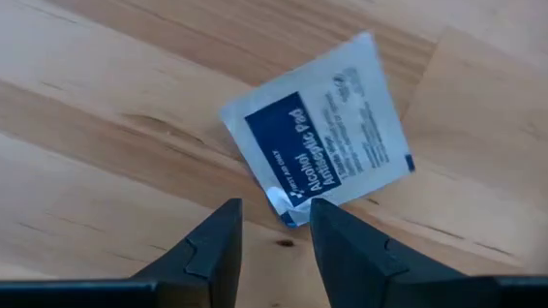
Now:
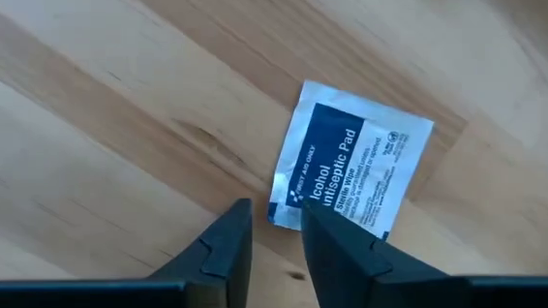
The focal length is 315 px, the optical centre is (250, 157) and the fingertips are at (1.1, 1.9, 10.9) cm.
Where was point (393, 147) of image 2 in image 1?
[349, 88]
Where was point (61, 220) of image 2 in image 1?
[44, 233]
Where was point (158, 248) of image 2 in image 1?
[147, 243]
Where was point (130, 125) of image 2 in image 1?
[81, 129]
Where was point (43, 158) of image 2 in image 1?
[11, 179]
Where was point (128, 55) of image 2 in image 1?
[61, 63]
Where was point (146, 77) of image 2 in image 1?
[83, 79]
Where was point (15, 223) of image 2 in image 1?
[4, 244]
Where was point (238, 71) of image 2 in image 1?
[173, 51]
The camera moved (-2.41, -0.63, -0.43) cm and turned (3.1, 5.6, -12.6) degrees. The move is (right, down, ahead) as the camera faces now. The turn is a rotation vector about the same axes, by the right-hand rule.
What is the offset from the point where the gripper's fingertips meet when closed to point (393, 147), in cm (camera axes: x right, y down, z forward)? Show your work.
Match in image 1: (349, 88)
Lens distortion: small
Without the rotation = (349, 88) rotated by (-3.1, -5.6, 12.6) degrees = (326, 126)
Shift in x = 326 − 393 = -67 px
Pixels from centre = 326 − 250 = 76 px
Depth = (focal length × move right − pixels from centre × move ahead) / shift = (315 × (-2.41) − 76 × (-0.43)) / (-67) = (-759.15 − (-32.68)) / (-67) = -726.47 / (-67) = 10.8 cm
Right of the camera = (x − centre x) × depth / focal length = (393 − 250) × 10.8 / 315 = 4.9 cm
Down from the camera = (y − centre y) × depth / focal length = (147 − 157) × 10.8 / 315 = -0.3 cm
From the fingertips = (right, down, depth) − fingertips = (4.9, -0.3, 10.8) − (1.1, 1.9, 10.9) = (3.8, -2.2, -0.1) cm
If I closed now, would that point be between the fingertips? no
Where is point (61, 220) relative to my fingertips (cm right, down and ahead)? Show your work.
Match in image 1: (44, 233)
Lens distortion: small
Without the rotation = (44, 233) rotated by (-3.1, -5.6, 12.6) degrees = (-21, 203)
Shift in x = -21 − 61 = -82 px
Pixels from centre = -21 − 250 = -271 px
Depth = (focal length × move right − pixels from centre × move ahead) / shift = (315 × (-2.41) − (-271) × (-0.43)) / (-82) = (-759.15 − 116.53) / (-82) = -875.68 / (-82) = 10.7 cm
Right of the camera = (x − centre x) × depth / focal length = (61 − 250) × 10.7 / 315 = -6.4 cm
Down from the camera = (y − centre y) × depth / focal length = (220 − 157) × 10.7 / 315 = 2.1 cm
From the fingertips = (right, down, depth) − fingertips = (-6.4, 2.1, 10.7) − (1.1, 1.9, 10.9) = (-7.5, 0.2, -0.2) cm
If I closed now, would that point be between the fingertips? no
